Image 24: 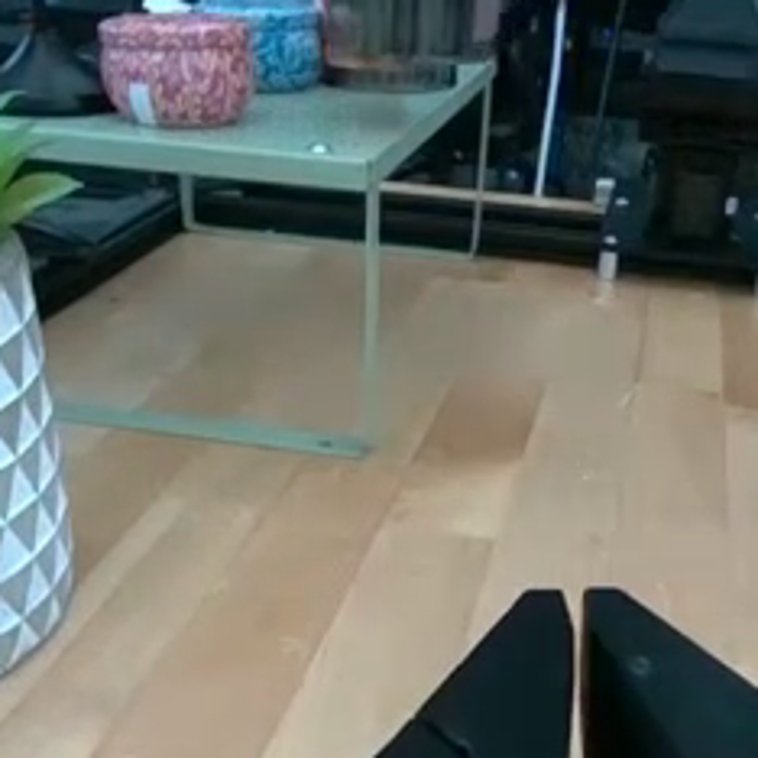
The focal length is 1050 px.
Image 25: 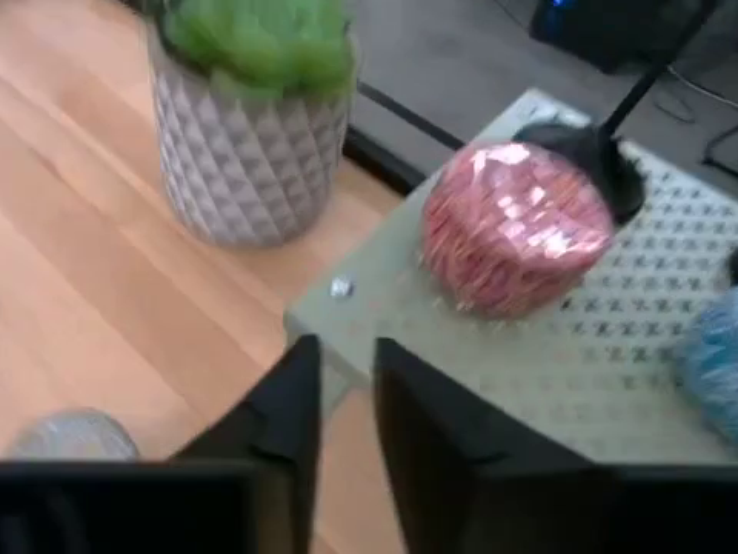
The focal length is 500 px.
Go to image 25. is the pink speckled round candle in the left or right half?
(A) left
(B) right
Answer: B
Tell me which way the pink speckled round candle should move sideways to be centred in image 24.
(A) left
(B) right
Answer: B
